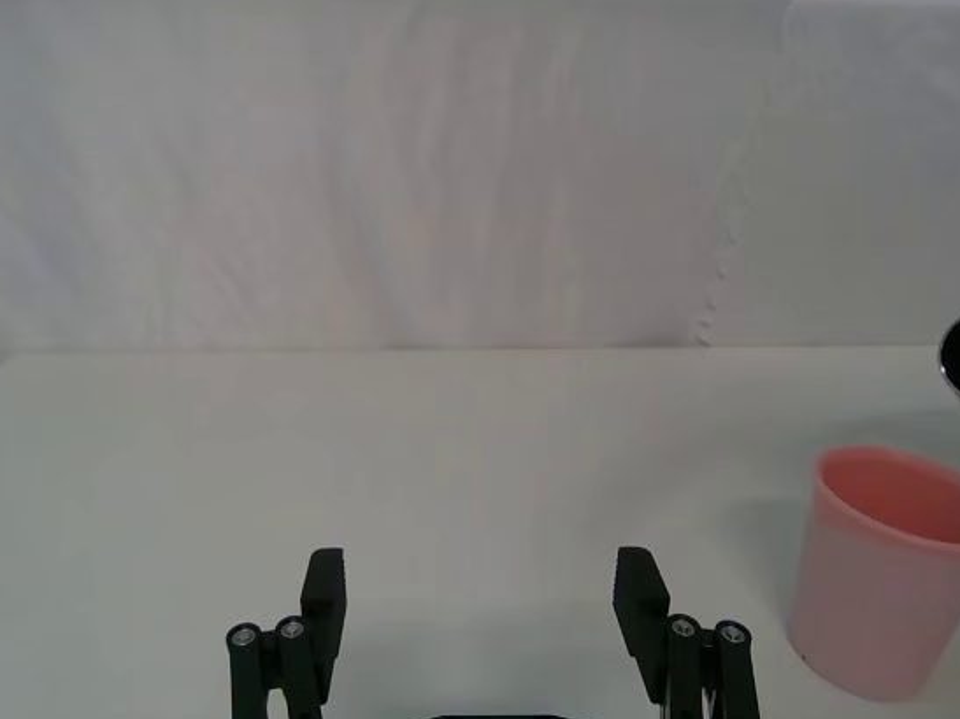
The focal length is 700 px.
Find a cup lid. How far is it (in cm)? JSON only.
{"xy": [895, 569], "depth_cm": 27.0}
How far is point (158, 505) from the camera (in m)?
0.404
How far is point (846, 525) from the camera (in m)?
0.281
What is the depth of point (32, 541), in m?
0.373
